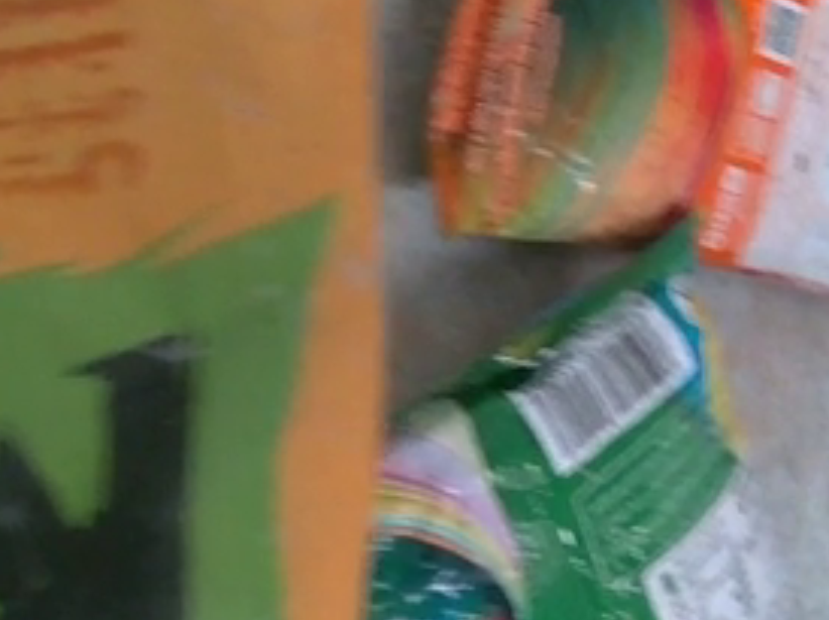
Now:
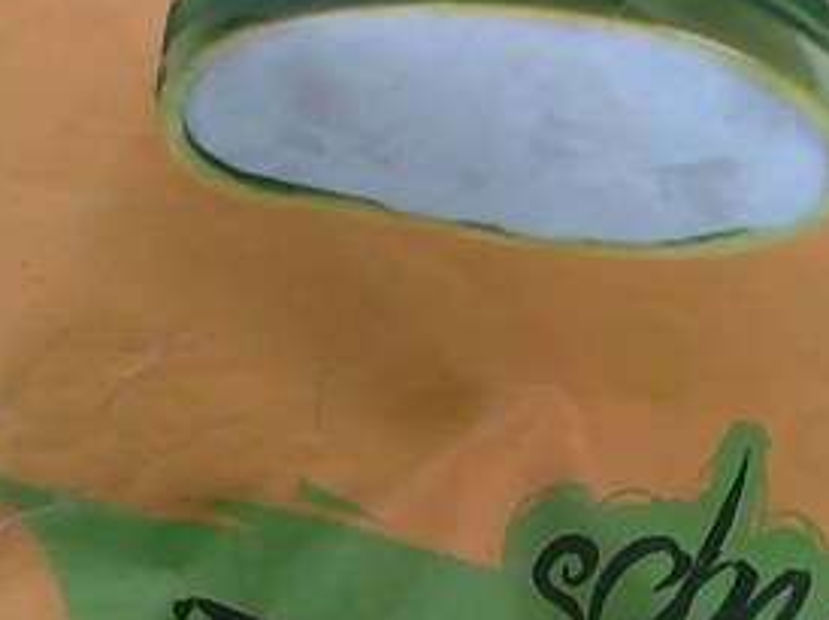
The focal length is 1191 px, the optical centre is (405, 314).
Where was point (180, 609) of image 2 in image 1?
out of view
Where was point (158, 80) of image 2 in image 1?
out of view
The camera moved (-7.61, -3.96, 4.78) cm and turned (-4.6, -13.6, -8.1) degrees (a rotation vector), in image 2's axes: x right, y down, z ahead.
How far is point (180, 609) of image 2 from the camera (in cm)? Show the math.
In image 1: out of view, so can't triangulate
Estimated depth ≈ 9.0 cm
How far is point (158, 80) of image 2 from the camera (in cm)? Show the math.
In image 1: out of view, so can't triangulate
Estimated depth ≈ 8.4 cm
